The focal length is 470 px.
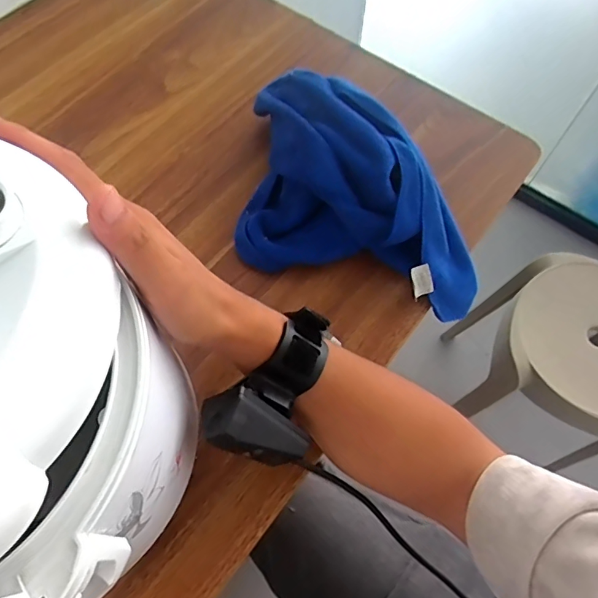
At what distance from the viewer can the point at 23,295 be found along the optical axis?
0.572 feet

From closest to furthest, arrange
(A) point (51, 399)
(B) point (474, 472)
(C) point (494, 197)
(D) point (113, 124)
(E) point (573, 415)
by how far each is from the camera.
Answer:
(A) point (51, 399) < (B) point (474, 472) < (D) point (113, 124) < (C) point (494, 197) < (E) point (573, 415)

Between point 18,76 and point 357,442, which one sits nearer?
point 357,442

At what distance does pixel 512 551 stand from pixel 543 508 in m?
0.033

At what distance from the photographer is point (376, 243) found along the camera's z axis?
0.405 m

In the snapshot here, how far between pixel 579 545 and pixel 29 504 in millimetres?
281

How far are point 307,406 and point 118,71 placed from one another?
45.5 centimetres

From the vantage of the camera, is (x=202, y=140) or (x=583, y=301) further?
(x=583, y=301)

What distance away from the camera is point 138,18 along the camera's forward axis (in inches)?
22.90

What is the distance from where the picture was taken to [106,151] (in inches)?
18.85

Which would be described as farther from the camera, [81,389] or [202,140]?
[202,140]

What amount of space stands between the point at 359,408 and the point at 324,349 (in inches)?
1.88

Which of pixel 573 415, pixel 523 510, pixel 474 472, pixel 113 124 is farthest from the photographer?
pixel 573 415

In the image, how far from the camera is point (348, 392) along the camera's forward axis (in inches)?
12.22

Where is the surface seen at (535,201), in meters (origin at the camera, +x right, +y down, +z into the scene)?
(0.658, -0.271, 1.311)

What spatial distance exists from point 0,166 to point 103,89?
1.230 ft

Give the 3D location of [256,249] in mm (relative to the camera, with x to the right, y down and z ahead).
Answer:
(-38, -44, 419)

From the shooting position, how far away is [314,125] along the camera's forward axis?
15.09 inches

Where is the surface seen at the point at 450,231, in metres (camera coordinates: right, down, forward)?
(0.134, -0.060, 0.416)

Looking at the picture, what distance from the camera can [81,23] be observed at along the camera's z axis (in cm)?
57.5

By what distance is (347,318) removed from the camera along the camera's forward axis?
40.8 cm

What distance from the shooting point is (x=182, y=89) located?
1.728ft

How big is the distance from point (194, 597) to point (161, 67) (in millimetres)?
527
